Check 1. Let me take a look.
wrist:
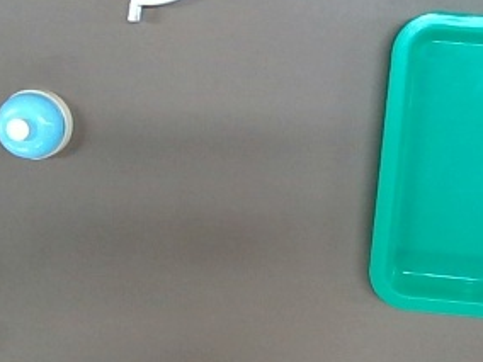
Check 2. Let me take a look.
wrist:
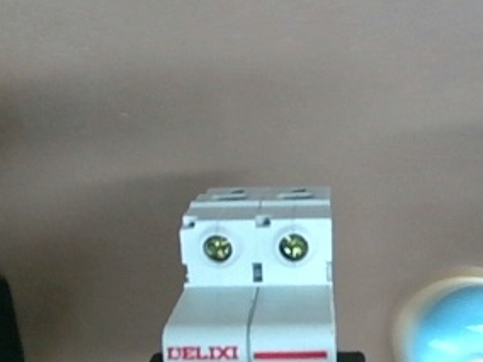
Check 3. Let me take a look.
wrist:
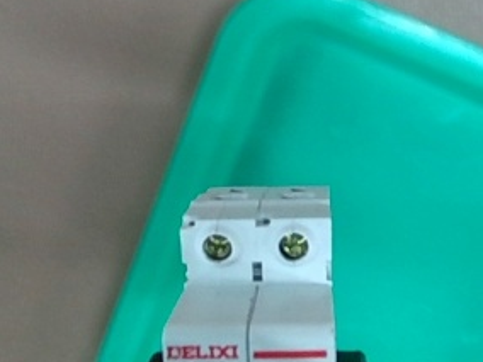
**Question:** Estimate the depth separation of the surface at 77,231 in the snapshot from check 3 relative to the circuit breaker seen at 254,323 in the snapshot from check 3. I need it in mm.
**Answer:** 188

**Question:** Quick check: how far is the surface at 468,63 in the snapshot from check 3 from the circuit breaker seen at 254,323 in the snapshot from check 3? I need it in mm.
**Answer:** 168

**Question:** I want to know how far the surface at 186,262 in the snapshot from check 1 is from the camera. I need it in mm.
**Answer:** 633

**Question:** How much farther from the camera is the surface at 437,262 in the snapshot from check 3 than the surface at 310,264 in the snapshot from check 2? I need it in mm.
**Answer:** 157

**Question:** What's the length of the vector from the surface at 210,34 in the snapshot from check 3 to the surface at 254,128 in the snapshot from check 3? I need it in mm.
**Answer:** 46

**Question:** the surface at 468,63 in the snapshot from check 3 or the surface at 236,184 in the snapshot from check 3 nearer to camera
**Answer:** surface at 468,63 in the snapshot from check 3

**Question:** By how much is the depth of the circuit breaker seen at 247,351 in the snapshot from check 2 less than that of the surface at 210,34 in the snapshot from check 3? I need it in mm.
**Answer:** 155

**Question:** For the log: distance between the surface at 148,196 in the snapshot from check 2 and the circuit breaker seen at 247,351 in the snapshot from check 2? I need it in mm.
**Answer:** 173

